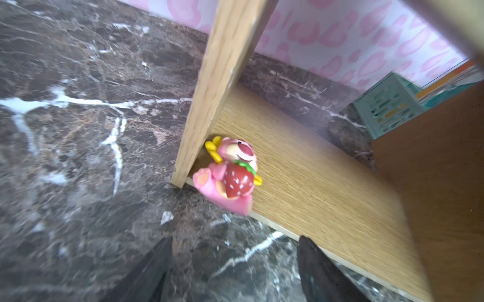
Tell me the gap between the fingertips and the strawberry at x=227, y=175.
About 4.0cm.
